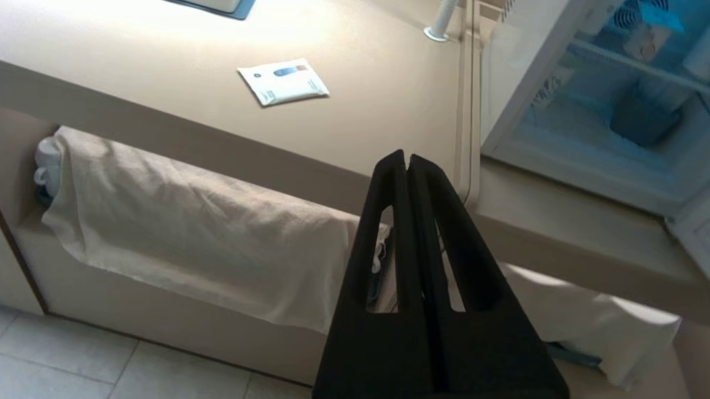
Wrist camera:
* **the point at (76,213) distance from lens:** 1.03 m.
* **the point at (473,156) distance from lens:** 0.74 m.
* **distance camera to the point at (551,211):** 0.74 m.
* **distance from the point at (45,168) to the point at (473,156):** 0.86 m.
